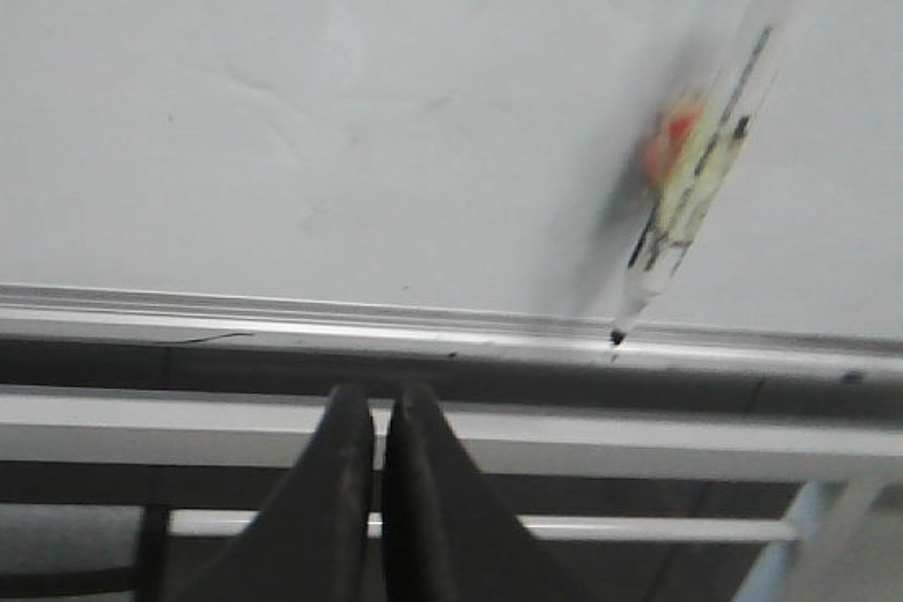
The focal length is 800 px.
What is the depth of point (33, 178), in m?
0.247
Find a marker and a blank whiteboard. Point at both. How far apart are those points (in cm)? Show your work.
Marker: at (692, 153), depth ≈ 25.2 cm
Blank whiteboard: at (373, 80), depth ≈ 24.7 cm
Offset across the image ≈ 10.2 cm
Depth offset = 25.2 - 24.7 = 0.5 cm
Total distance = √(offset across the image² + depth offset²) = √(10.2² + 0.5²) = 10.2 cm
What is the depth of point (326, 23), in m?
0.236
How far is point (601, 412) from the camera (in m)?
0.333
